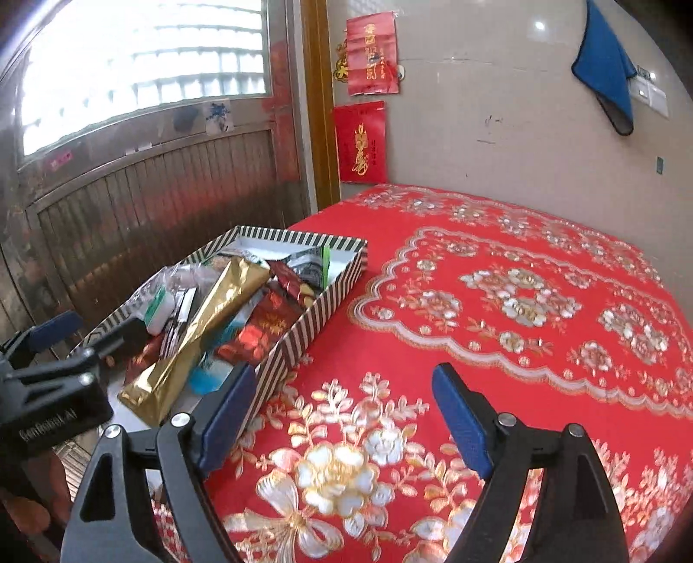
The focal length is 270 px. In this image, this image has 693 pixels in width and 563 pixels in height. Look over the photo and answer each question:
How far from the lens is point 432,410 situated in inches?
6.73

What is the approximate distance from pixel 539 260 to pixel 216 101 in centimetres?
69.7

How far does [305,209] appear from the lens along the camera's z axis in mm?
806

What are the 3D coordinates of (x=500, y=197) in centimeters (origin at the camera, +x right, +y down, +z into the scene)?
(41.8, -25.2, 59.0)

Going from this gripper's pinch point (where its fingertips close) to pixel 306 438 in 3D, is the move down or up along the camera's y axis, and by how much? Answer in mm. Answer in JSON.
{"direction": "down", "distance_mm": 62}

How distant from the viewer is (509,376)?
0.603 ft

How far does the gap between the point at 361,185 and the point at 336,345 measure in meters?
0.682

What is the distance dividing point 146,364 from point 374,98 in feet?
2.628

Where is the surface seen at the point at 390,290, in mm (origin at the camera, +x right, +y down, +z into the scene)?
(53, -2, 294)

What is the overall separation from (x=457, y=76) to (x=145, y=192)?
76.8 centimetres

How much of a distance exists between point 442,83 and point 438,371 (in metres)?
0.734

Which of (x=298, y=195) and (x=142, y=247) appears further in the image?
(x=298, y=195)

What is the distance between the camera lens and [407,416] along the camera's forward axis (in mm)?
169

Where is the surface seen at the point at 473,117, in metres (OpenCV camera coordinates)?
(0.333, -0.449, 0.515)

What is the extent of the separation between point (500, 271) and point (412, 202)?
0.310 meters

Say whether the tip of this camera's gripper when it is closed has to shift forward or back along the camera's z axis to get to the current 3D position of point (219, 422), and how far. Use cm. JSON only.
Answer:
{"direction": "back", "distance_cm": 5.6}

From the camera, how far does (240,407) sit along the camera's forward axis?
9.0cm

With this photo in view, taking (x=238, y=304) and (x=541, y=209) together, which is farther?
(x=541, y=209)

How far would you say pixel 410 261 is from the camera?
346mm

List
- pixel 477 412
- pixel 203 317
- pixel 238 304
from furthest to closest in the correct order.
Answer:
1. pixel 238 304
2. pixel 203 317
3. pixel 477 412

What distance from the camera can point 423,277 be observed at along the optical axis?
1.021 ft

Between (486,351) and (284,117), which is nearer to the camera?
(486,351)

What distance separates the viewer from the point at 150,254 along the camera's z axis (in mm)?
429

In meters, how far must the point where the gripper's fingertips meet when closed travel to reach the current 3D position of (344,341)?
0.106

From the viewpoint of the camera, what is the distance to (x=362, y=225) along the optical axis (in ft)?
1.504

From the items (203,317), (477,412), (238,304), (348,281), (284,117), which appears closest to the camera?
(477,412)

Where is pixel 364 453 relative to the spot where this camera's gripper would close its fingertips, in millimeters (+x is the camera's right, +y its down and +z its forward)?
(13, 67, 21)
